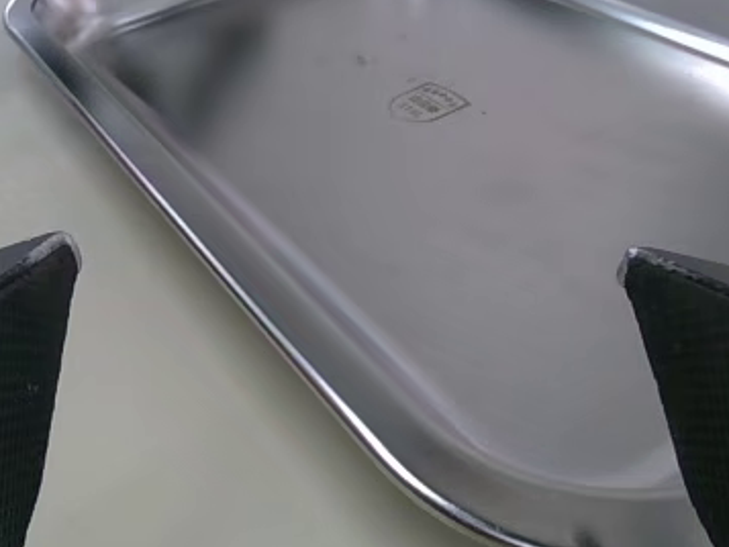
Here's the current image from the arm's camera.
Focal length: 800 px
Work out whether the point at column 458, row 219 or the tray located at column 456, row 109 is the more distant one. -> The tray located at column 456, row 109
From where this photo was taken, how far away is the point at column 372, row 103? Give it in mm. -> 253mm
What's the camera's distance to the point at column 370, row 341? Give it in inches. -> 6.9in
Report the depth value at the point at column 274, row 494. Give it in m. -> 0.147m
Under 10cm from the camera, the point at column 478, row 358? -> No
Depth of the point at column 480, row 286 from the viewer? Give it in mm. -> 188mm
